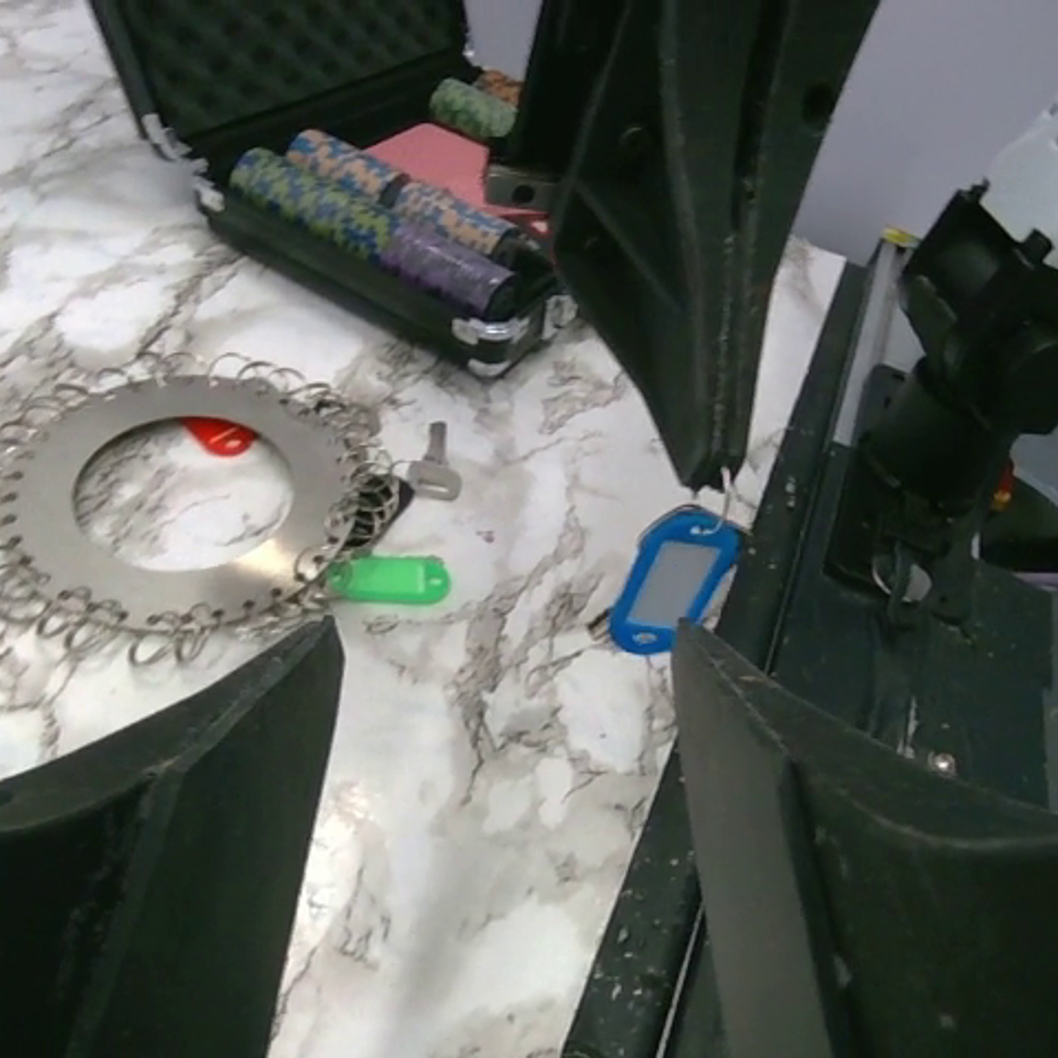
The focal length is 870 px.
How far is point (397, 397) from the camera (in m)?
0.436
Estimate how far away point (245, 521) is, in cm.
36.2
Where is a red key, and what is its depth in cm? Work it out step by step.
Pixel: (223, 439)
Opposite edges: (190, 430), (250, 445)
Apparent size = sqrt((250 - 190)**2 + (445 - 430)**2) = 62 px
Real size ~ 2.7 cm
Distance from the camera = focal length * real size / apparent size = 870 * 2.7 / 62 = 37.9 cm
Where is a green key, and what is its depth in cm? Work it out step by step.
Pixel: (375, 578)
Opposite edges: (329, 575), (450, 582)
Apparent size = sqrt((450 - 329)**2 + (582 - 575)**2) = 121 px
Real size ~ 4.9 cm
Distance from the camera = focal length * real size / apparent size = 870 * 4.9 / 121 = 35.2 cm
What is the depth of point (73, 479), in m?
0.349
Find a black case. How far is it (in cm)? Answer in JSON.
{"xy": [223, 78], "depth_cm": 49.6}
